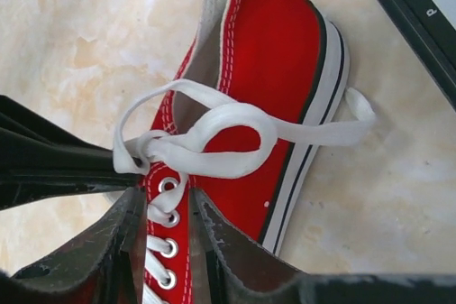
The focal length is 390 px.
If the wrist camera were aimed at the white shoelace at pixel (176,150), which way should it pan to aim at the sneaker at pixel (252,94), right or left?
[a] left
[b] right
[b]
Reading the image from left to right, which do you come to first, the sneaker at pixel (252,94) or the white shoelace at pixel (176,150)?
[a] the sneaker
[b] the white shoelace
[b]
